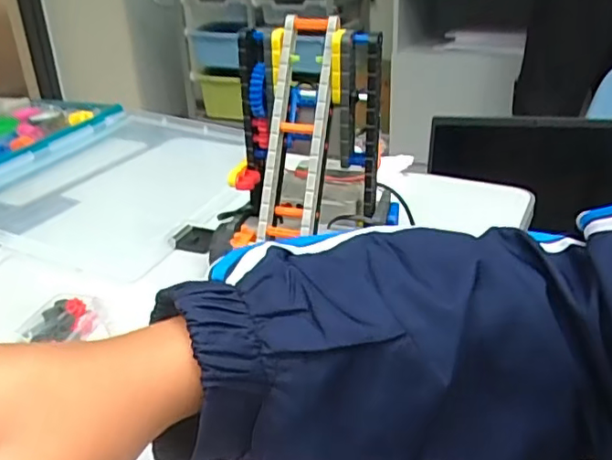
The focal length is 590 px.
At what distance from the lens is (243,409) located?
0.225m

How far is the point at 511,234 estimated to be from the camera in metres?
0.314

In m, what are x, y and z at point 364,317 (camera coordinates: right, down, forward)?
(0.024, 0.036, 0.241)

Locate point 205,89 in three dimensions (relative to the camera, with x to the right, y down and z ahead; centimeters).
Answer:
(-45.5, -64.0, 266.4)

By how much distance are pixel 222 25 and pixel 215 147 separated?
175.6 cm

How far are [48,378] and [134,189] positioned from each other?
0.628 metres

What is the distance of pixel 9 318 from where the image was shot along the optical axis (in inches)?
18.66

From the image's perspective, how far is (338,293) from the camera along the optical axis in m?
0.248

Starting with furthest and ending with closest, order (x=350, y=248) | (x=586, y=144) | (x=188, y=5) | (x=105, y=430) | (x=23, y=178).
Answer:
(x=188, y=5) → (x=586, y=144) → (x=23, y=178) → (x=350, y=248) → (x=105, y=430)

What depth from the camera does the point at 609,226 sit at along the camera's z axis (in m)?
0.288

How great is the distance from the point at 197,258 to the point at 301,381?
0.329 m

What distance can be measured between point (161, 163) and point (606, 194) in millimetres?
790

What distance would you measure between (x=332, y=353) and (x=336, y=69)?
0.240m

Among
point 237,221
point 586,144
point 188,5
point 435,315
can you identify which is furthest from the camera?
point 188,5

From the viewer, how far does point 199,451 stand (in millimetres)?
226

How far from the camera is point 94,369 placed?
0.202 m

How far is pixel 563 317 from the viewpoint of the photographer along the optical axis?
0.306 meters

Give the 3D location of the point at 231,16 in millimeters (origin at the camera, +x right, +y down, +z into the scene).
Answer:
(-295, -847, 2321)

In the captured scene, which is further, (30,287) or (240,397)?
(30,287)

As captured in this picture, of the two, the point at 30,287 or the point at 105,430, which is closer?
the point at 105,430

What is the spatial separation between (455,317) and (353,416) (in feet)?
0.209

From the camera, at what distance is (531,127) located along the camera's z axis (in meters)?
1.008
